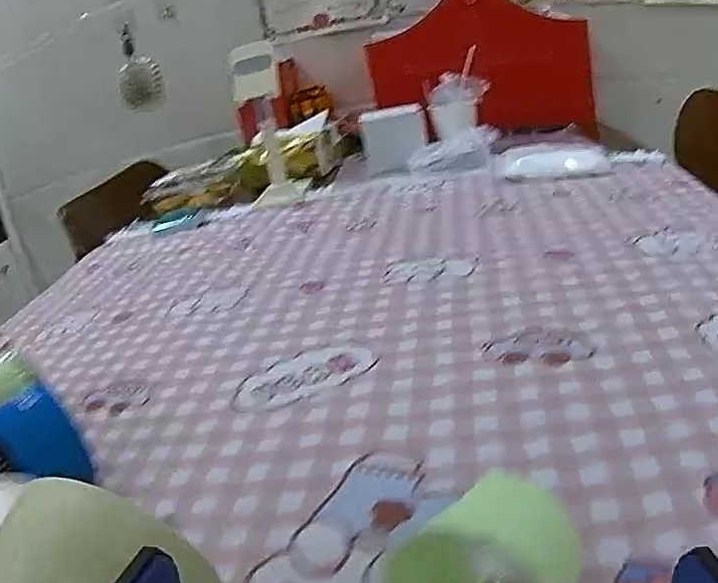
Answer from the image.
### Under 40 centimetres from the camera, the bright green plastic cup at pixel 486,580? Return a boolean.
true

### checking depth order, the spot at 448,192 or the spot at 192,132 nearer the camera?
the spot at 448,192

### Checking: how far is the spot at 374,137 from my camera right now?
94.4 centimetres

